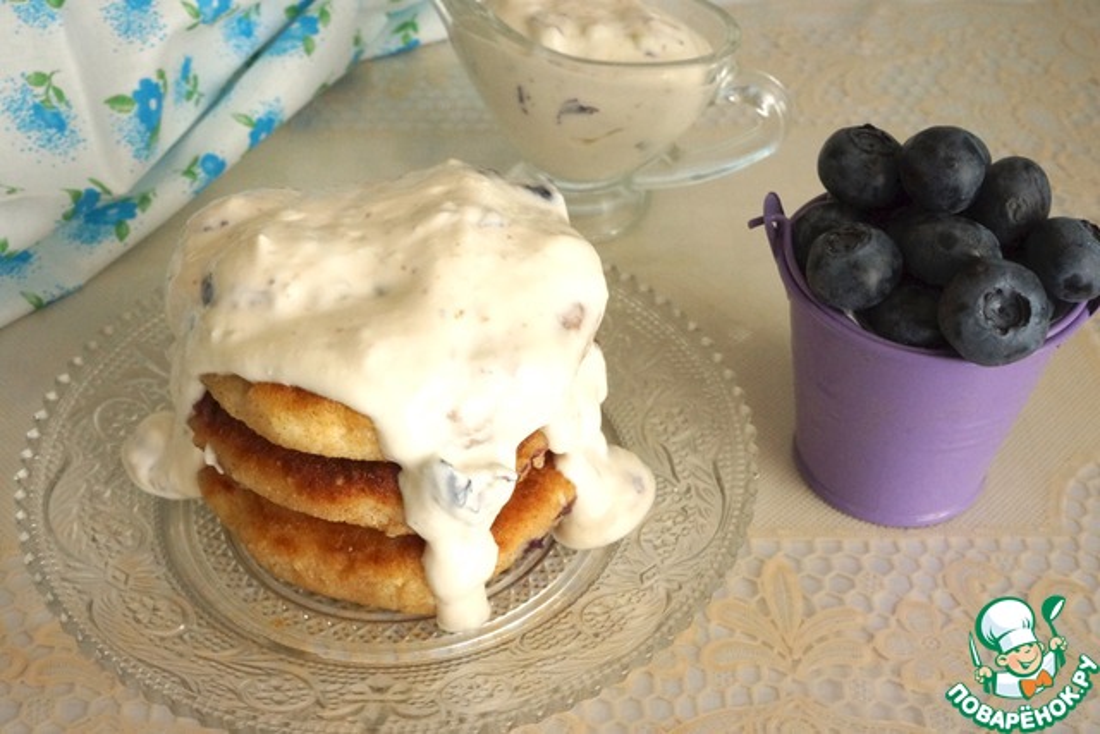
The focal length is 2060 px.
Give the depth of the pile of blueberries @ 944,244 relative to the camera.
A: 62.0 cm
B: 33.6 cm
B

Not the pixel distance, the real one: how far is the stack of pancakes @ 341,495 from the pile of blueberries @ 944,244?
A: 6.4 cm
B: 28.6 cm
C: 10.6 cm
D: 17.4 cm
C

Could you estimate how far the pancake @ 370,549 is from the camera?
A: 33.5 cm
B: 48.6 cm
A

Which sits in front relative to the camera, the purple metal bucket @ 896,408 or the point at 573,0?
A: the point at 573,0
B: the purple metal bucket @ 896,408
B

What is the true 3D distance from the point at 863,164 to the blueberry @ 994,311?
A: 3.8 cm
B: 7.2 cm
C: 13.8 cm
A

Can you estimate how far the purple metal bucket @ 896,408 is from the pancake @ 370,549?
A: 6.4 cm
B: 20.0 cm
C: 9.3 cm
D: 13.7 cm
C

